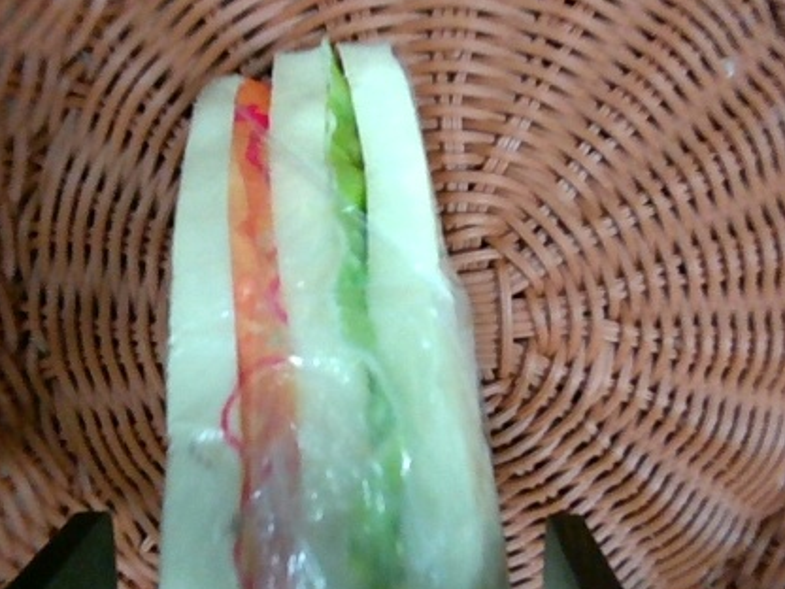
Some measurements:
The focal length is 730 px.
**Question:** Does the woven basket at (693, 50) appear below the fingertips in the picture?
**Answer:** No.

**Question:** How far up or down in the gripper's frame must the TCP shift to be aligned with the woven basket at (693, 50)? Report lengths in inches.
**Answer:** Up: 4.2in.

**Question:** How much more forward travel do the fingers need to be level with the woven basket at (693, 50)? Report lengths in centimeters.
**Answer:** 3.0cm.

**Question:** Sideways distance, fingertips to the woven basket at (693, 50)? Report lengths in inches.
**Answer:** Right: 3.4in.

